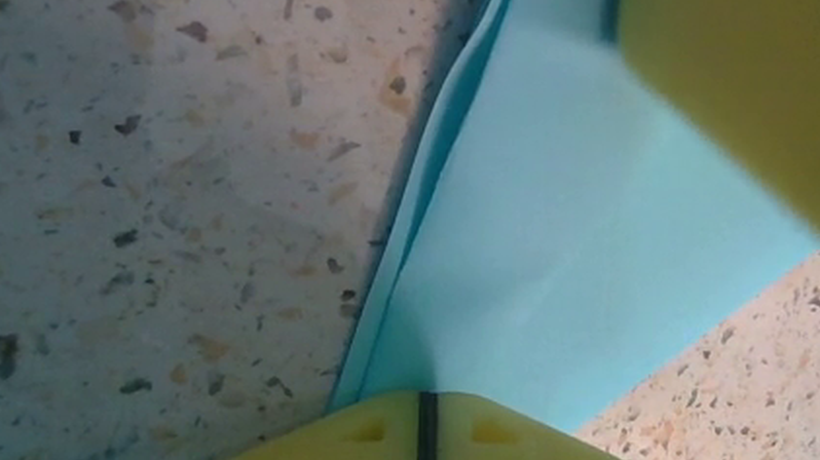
The axial distance from the jaws to the paper at <614, 215> is 2cm.
In this image, the paper at <614, 215> sits on the gripper's right.
